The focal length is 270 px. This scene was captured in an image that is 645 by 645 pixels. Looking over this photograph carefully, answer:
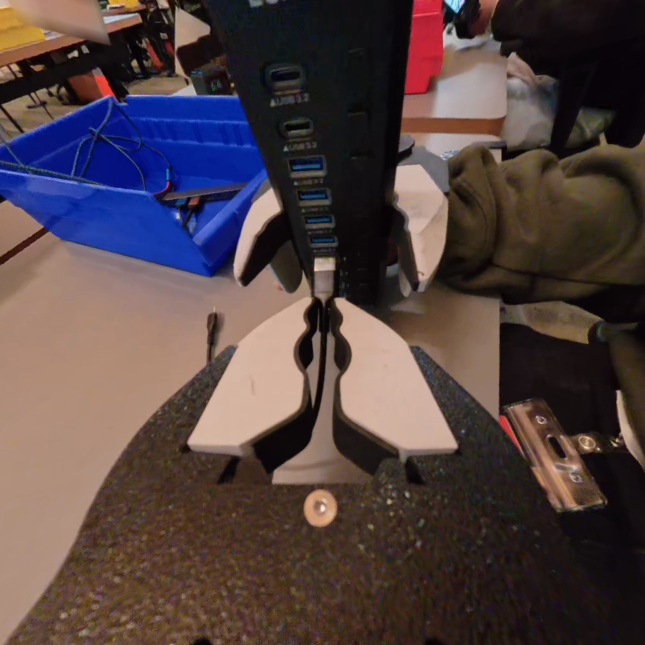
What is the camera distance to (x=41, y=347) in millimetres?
263

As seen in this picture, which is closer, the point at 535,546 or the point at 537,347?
the point at 535,546

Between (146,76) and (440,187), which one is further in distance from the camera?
(146,76)

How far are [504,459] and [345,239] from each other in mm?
105

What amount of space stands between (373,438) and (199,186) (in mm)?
468

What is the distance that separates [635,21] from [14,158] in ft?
3.244

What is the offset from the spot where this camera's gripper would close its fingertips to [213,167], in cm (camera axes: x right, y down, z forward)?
(-16.5, -22.5, 26.7)

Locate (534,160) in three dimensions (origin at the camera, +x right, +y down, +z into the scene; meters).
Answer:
(0.166, -0.127, 0.212)

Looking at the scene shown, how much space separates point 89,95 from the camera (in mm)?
3358

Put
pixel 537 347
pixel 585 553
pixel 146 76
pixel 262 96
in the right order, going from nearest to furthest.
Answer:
pixel 262 96
pixel 585 553
pixel 537 347
pixel 146 76

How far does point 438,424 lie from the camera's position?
68 millimetres

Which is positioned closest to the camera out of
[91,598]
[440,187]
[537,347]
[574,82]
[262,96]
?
[91,598]

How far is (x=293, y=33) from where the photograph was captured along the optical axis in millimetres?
70

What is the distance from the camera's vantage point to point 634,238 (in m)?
0.199

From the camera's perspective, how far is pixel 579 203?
0.660 ft

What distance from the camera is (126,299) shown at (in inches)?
11.48

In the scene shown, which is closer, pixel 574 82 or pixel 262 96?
pixel 262 96

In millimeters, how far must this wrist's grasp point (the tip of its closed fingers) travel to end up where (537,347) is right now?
228

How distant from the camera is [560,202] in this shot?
205 millimetres

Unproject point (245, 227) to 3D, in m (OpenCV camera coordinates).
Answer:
(-0.039, -0.048, 0.136)

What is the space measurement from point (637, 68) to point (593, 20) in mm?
201

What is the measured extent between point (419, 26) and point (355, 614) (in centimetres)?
68.0

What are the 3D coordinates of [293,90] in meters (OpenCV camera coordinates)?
(-0.009, -0.070, 0.081)

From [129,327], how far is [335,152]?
0.268m

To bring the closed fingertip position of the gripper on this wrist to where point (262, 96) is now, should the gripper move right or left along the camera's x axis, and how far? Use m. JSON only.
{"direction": "left", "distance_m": 0.018}

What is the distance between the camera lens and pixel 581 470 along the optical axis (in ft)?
0.599

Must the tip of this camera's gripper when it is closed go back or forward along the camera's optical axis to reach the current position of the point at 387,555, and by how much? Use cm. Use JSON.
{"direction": "back", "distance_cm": 10.0}
